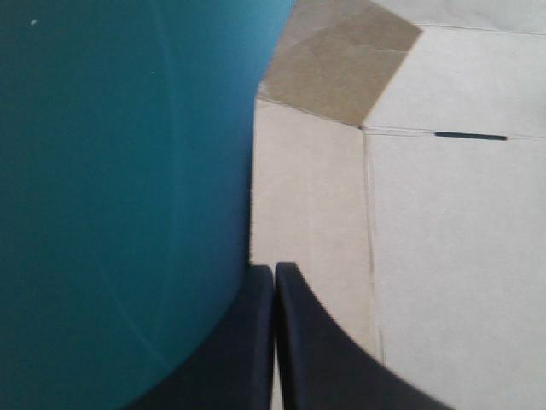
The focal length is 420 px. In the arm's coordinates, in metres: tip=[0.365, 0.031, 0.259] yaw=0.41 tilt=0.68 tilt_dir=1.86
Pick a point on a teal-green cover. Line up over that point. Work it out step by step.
Teal-green cover: at (128, 94)
Spot straight below the gripper: (249, 309)
Gap right in the picture: about -0.093 m
Gap up in the picture: about 0.163 m
Picture right, in the arm's axes = (cos(yaw), sin(yaw)) = (cos(0.41), sin(0.41)) = (0.917, 0.399)
Picture up, in the arm's axes = (-sin(yaw), cos(yaw)) = (-0.399, 0.917)
Move = gap right * picture right + gap up * picture up = -0.093 * (0.917, 0.399) + 0.163 * (-0.399, 0.917) = (-0.150, 0.112) m
Target = tip + move = (0.365, 0.031) + (-0.150, 0.112) = (0.215, 0.143) m
Length of the move = sqrt((-0.150)^2 + 0.112^2) = 0.187 m
Lined up before the move (within 0.02 m)? 0.187 >= 0.02, so no
